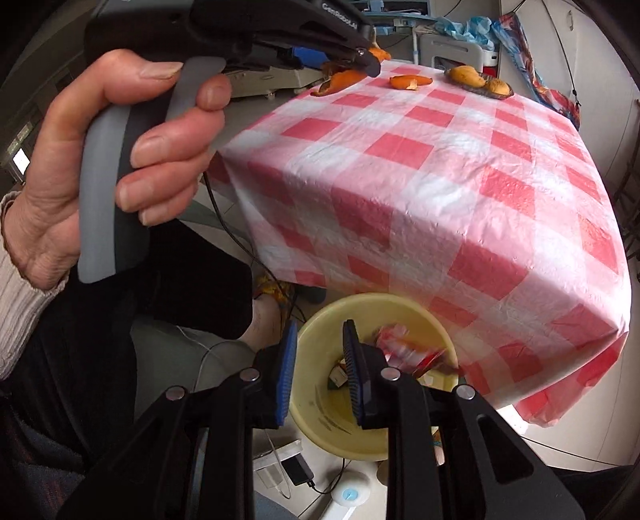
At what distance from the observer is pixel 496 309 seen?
166 millimetres

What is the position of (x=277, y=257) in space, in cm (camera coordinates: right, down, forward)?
(-6.9, -1.7, 39.0)

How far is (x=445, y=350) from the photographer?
0.26m

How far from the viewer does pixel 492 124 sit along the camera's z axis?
0.728 ft

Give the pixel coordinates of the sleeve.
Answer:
[20,303]

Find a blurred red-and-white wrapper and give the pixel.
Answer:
[404,348]

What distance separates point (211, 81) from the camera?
72 mm

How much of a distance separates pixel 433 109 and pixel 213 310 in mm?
412

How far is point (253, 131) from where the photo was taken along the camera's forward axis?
272 millimetres

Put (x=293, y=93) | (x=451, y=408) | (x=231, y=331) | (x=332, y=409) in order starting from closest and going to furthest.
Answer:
(x=451, y=408) < (x=231, y=331) < (x=332, y=409) < (x=293, y=93)

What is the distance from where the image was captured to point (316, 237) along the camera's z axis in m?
0.28

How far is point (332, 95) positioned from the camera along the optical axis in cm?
31.1

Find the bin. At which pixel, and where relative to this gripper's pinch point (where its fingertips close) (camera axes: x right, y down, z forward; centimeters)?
[320,424], offset (-0.1, 19.0, 17.8)

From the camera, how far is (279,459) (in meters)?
0.36

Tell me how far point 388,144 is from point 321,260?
0.18 metres

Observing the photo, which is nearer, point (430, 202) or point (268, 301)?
point (430, 202)

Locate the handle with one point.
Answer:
(104, 216)

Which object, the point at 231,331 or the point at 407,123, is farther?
the point at 231,331

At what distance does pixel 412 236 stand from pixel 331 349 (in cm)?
30.0

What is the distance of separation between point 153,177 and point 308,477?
1.717ft

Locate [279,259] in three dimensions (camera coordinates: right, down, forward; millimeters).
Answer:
(-65, -14, 393)
